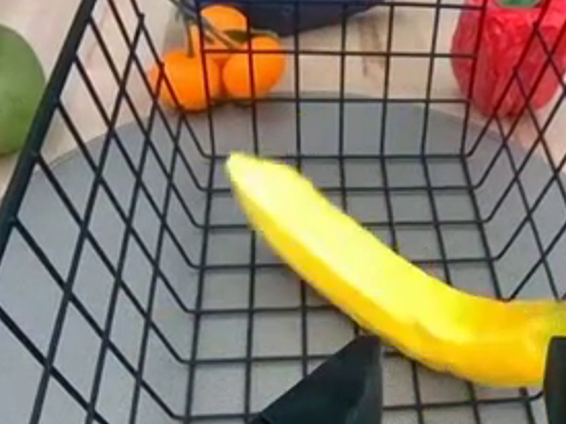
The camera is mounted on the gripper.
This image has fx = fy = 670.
| range to the spot at pixel (564, 352) (m) | 0.090 |
| banana in frame | 1 |
| the spot at pixel (243, 274) z-depth (m) | 0.367 |
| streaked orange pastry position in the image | no streaked orange pastry in this image |
